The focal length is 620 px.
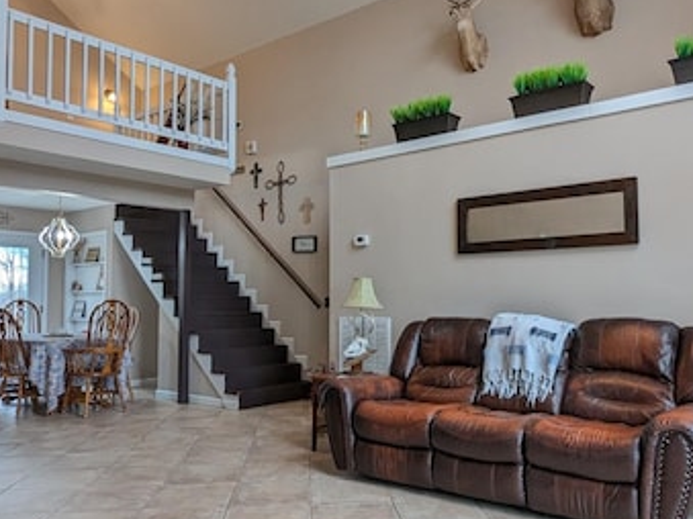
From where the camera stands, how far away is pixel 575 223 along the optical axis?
431cm

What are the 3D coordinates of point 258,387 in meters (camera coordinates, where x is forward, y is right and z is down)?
(6.66, -0.92, 1.36)

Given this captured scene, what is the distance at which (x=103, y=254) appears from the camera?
8744 mm

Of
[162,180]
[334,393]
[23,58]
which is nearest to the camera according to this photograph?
[334,393]

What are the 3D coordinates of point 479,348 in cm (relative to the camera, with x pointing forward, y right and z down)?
(422, 92, 61)

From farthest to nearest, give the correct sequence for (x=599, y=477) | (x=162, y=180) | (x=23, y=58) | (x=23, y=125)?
(x=23, y=58) > (x=162, y=180) > (x=23, y=125) > (x=599, y=477)

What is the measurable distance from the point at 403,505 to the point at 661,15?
425cm

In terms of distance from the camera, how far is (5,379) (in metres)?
6.87

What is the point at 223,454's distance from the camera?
459cm

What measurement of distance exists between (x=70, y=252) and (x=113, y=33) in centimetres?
323

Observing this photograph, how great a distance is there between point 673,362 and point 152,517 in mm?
2974

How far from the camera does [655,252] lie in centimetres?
395

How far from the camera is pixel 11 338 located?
6840 millimetres

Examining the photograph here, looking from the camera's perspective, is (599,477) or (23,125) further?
(23,125)

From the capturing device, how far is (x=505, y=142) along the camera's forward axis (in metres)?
4.71

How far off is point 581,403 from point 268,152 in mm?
5397

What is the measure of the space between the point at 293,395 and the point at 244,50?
458cm

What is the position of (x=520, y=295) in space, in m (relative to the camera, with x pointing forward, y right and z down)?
(4.58, 1.30, 0.27)

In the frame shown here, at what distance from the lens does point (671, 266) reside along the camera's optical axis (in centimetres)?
388

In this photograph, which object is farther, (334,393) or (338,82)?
(338,82)

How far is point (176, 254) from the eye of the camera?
7.30m

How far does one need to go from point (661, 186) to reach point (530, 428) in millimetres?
1873
